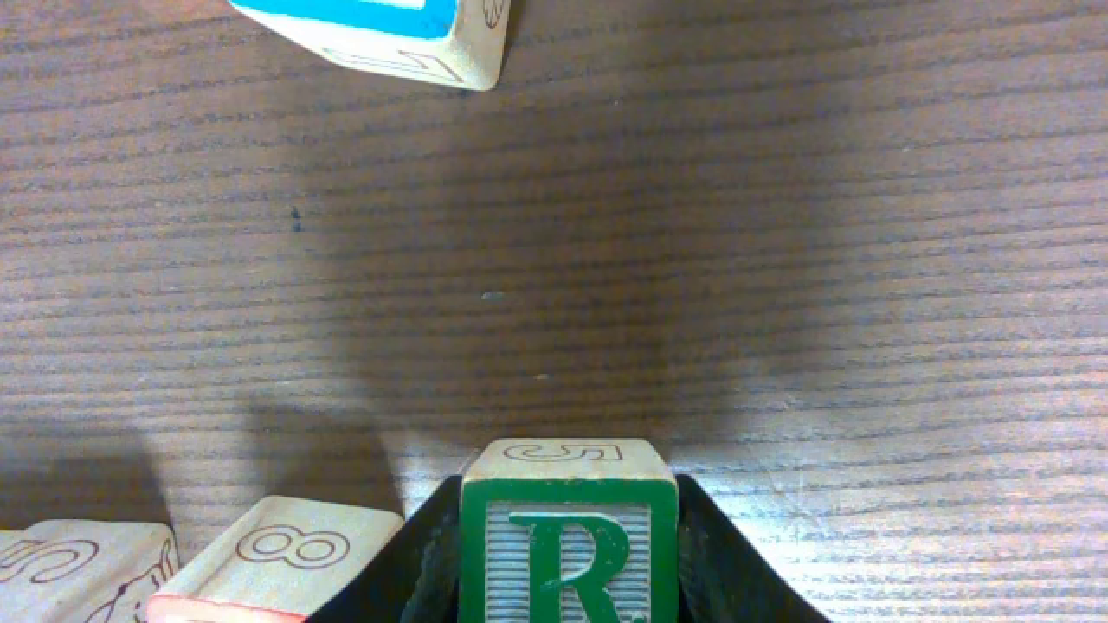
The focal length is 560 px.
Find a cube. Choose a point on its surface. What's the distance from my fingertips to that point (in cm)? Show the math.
Where the fingertips would meet: at (552, 511), depth ~ 9.5 cm
Cube: at (566, 499), depth ~ 7.4 cm
Forward = object depth - fingertip depth = 7.4 - 9.5 = -2.1 cm
Right of the fingertips ~ 0.2 cm
Down from the fingertips ~ -0.9 cm
Total distance = sqrt(forward**2 + right**2 + down**2) = sqrt((-2.1)**2 + 0.2**2 + (-0.9)**2) = 2.3 cm
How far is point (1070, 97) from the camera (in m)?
0.09
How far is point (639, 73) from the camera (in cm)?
9.4
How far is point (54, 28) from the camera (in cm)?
9.9
